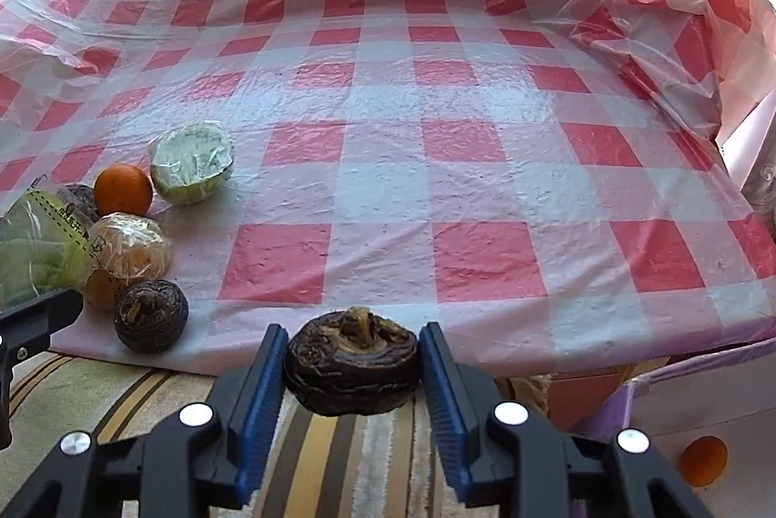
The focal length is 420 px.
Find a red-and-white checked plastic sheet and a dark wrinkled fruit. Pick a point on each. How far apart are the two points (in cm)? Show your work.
Red-and-white checked plastic sheet: pixel (475, 107), depth ≈ 32.0 cm
Dark wrinkled fruit: pixel (351, 361), depth ≈ 10.7 cm
Gap across the image ≈ 16.9 cm
Depth gap = 32.0 − 10.7 = 21.3 cm
Straight-line distance = √(gap across the image² + depth gap²) = √(16.9² + 21.3²) = 27.2 cm
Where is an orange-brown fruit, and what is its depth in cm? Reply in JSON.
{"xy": [122, 187], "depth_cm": 23.7}
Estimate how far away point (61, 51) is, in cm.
43.7
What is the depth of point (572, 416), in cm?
18.3
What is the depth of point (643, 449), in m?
0.06
